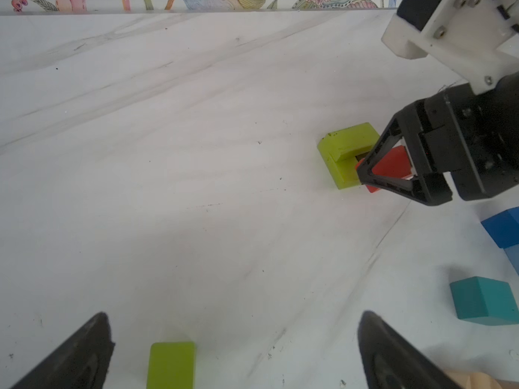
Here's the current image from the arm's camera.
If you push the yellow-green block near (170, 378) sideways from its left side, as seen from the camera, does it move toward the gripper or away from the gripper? Toward the gripper.
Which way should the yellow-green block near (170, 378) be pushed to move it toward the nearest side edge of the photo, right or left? Left.
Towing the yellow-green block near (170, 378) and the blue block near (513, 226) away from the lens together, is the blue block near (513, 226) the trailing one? No.
